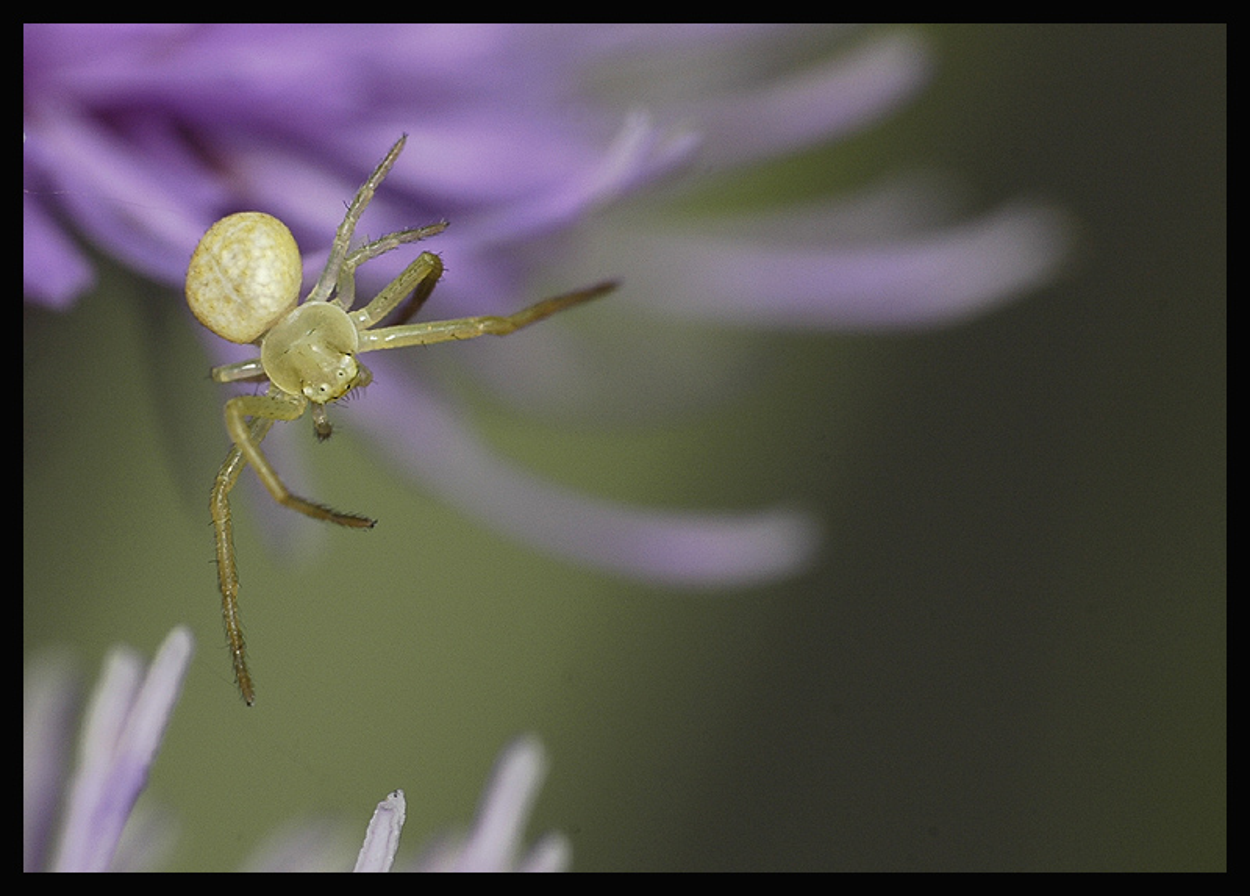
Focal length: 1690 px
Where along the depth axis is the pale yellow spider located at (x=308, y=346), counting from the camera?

3.5 cm

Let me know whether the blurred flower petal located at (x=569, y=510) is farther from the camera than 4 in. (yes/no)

no

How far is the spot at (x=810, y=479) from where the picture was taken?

4.8 cm

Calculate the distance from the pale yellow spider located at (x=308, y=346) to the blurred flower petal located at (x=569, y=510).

1.1 cm

